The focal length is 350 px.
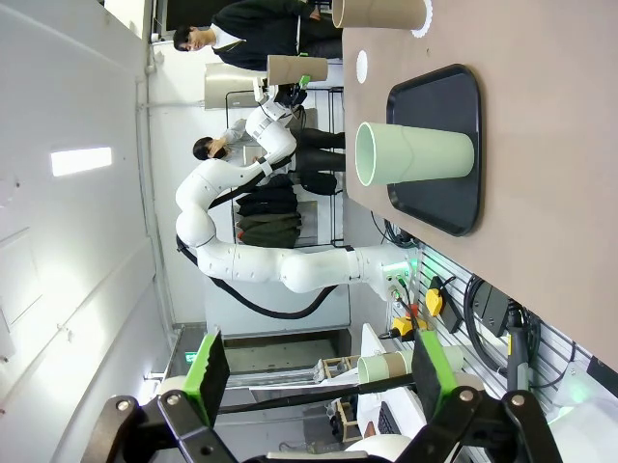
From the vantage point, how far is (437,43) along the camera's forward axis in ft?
1.64

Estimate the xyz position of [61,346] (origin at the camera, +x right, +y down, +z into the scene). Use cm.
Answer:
(-194.4, 82.7, 214.9)

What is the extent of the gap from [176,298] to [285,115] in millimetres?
4499

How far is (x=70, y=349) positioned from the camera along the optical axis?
7.458 feet

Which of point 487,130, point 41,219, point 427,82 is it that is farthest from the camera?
point 41,219

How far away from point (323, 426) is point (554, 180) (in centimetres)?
328.6

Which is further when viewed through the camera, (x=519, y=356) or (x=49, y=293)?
(x=49, y=293)

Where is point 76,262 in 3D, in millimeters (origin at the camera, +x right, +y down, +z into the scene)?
(-2037, 194, 2571)

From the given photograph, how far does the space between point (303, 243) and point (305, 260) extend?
371.2cm

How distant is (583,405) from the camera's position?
365mm

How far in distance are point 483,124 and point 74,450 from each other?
3.21m

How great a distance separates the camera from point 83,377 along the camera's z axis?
237.7cm

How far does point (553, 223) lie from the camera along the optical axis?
1.052 feet

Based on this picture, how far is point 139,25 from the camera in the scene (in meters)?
3.88

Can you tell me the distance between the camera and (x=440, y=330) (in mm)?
880

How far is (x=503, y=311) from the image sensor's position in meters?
0.60

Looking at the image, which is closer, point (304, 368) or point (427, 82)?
point (427, 82)

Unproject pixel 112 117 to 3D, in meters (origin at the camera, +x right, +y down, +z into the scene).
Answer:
(-2.216, -1.376, 3.309)

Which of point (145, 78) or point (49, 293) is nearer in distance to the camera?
point (49, 293)

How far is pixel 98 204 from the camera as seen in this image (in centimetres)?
305.2

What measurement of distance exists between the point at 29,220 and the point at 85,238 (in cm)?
84.7

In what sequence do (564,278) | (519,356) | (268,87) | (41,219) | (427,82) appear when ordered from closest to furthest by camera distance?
(564,278)
(519,356)
(427,82)
(268,87)
(41,219)

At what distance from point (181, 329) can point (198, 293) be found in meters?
0.67
